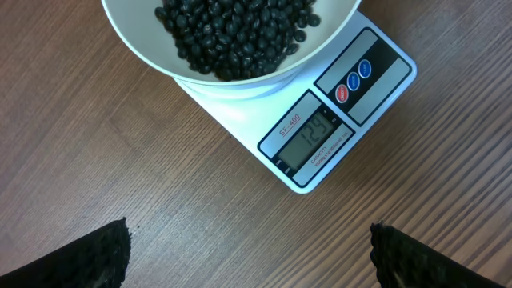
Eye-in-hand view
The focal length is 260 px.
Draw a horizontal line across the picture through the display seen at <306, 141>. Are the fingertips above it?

no

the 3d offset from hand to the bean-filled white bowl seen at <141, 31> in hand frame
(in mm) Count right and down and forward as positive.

(-80, -64, 126)

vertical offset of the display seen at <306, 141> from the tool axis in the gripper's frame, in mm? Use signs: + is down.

23

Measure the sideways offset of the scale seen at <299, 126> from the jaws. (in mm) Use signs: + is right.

37

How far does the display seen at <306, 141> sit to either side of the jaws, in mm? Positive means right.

43

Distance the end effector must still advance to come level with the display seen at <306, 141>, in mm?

131

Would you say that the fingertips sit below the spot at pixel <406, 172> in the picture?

yes

